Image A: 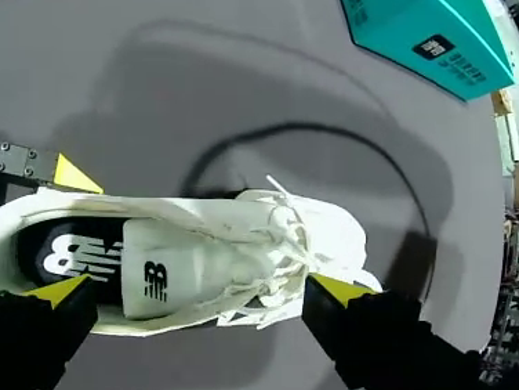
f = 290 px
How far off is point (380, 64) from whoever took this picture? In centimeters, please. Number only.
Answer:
36.3
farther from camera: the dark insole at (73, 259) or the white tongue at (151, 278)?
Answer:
dark insole
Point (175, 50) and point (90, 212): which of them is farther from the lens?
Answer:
point (175, 50)
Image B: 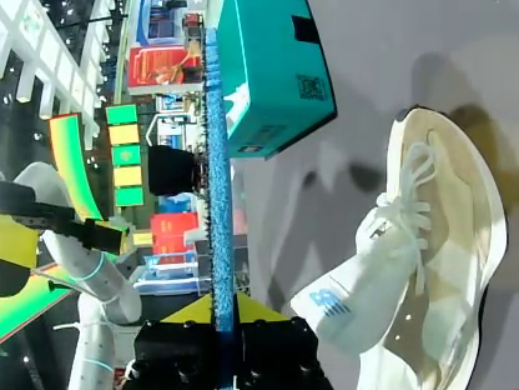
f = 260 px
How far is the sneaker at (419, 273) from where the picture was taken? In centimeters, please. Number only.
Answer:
14.7
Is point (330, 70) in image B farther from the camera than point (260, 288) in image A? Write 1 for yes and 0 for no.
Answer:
1
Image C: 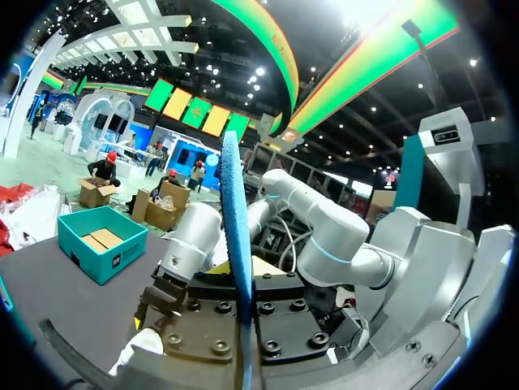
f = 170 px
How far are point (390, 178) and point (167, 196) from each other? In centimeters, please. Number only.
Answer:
806.6
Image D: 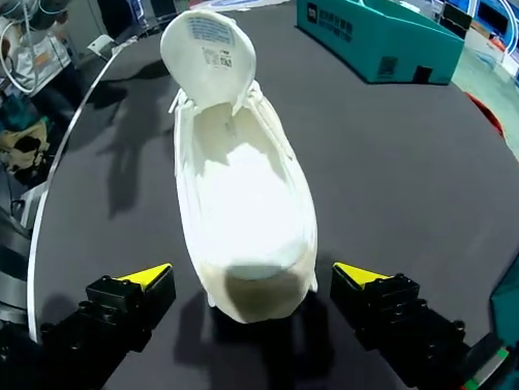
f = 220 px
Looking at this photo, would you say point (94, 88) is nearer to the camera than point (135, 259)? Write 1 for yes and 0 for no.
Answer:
0
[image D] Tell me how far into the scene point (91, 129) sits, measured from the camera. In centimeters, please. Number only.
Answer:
32.7
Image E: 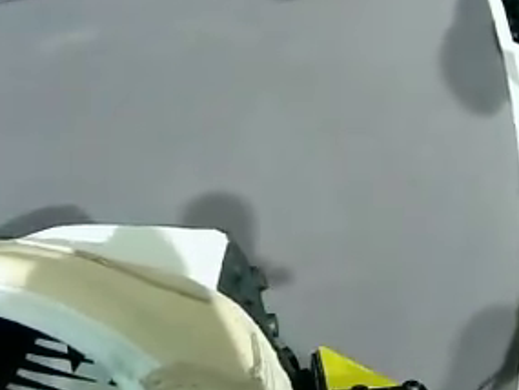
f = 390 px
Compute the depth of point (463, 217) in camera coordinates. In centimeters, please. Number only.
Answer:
45.7
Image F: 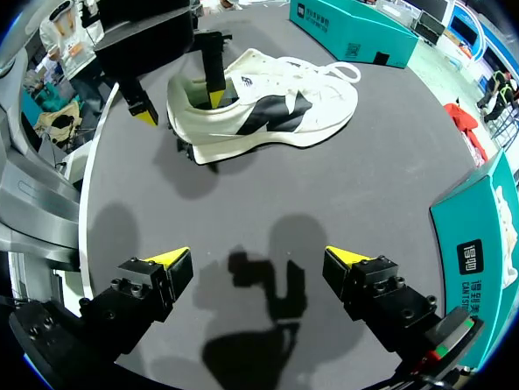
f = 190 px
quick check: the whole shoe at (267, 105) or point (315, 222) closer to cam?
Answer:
whole shoe at (267, 105)
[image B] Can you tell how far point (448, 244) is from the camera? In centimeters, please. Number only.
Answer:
15.3
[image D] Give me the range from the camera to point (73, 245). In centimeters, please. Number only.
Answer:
20.7
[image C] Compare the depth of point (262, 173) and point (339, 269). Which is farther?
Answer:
point (262, 173)
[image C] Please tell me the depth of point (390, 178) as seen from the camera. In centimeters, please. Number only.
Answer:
569.8
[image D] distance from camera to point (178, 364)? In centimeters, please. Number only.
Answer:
14.5
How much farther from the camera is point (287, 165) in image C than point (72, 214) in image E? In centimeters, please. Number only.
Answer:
198.1
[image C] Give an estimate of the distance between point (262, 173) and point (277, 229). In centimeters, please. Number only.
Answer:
81.7
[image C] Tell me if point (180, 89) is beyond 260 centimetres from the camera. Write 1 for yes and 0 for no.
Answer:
1
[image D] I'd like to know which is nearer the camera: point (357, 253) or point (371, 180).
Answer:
point (357, 253)
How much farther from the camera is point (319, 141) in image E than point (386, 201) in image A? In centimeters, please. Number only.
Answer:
8.6
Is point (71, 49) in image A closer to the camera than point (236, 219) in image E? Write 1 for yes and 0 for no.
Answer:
1
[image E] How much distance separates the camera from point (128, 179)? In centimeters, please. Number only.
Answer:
38.2
